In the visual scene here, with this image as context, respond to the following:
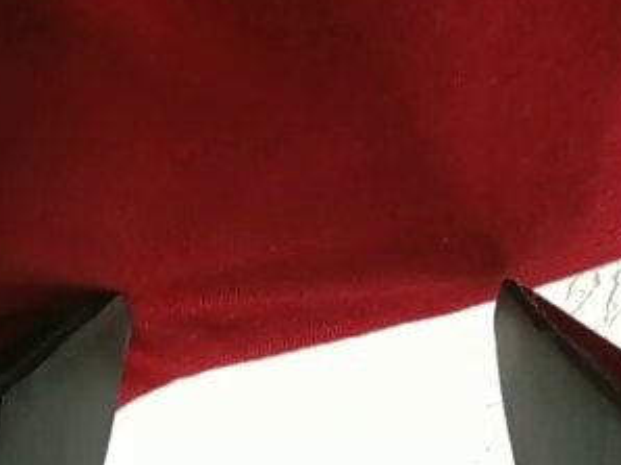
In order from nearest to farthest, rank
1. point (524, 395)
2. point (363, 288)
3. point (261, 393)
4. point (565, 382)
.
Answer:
1. point (565, 382)
2. point (524, 395)
3. point (363, 288)
4. point (261, 393)

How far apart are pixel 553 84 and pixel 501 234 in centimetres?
3.5

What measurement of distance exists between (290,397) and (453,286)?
0.05 metres

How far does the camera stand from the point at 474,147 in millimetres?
157

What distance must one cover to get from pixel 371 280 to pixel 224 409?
0.05 meters

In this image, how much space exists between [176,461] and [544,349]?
4.20 inches

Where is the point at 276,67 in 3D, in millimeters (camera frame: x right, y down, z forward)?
(-5, -26, 127)

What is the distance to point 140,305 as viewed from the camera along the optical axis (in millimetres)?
143

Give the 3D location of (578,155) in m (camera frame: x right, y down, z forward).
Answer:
(0.056, -0.016, 0.171)

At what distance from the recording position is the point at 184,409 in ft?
0.60

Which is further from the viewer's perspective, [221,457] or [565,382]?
[221,457]

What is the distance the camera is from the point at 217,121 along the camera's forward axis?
5.04 inches

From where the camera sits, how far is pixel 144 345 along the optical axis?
154mm

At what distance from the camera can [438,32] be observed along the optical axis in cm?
13.6

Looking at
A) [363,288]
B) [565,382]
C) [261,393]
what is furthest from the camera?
[261,393]

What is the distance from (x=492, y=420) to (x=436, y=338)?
2.26 inches

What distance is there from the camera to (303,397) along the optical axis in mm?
201

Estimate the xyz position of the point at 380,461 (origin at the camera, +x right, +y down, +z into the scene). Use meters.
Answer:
(0.020, 0.066, 0.238)

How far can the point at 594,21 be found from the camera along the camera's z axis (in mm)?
151

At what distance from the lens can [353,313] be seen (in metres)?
0.18

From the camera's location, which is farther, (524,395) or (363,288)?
(363,288)

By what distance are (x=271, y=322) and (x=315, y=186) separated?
35mm

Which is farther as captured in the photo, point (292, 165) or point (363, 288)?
point (363, 288)
